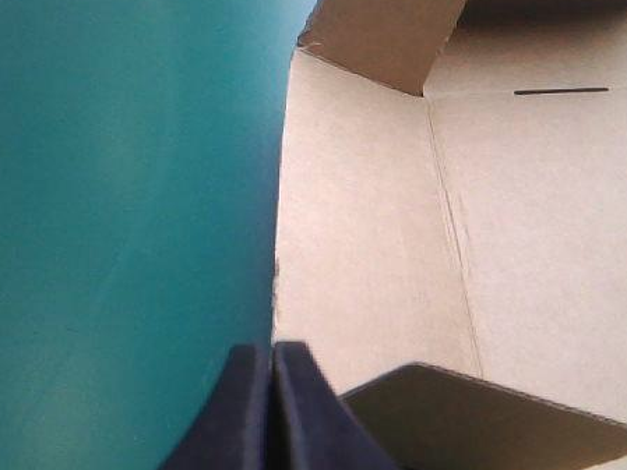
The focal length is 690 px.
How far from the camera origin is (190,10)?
23.78 inches

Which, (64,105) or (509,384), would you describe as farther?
(64,105)

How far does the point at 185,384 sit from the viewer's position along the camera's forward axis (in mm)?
321

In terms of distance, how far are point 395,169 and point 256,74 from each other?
0.17 m

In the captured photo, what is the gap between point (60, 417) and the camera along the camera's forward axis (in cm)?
30.9

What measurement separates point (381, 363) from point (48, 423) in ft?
0.50

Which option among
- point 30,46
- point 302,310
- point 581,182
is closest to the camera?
point 302,310

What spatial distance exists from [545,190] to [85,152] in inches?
11.45

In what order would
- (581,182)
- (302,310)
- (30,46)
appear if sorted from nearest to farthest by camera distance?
1. (302,310)
2. (581,182)
3. (30,46)

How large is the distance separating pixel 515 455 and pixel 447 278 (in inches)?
4.94

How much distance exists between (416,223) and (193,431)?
29.9cm

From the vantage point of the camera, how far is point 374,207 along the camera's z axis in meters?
0.37

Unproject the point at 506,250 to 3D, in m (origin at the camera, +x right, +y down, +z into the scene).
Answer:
(0.101, 0.008, 0.374)

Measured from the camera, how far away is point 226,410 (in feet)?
0.30

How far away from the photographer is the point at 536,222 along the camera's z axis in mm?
387

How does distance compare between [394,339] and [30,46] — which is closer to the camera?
[394,339]

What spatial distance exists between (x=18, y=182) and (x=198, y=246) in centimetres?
14.0

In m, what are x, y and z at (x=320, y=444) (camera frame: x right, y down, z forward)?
(0.001, 0.025, 0.084)

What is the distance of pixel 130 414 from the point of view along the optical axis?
1.018 feet

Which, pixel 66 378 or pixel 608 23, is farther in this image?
pixel 608 23

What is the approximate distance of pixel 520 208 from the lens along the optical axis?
0.40m

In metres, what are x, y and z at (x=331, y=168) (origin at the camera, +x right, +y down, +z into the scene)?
(0.010, -0.036, 0.373)

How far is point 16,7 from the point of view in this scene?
24.50 inches
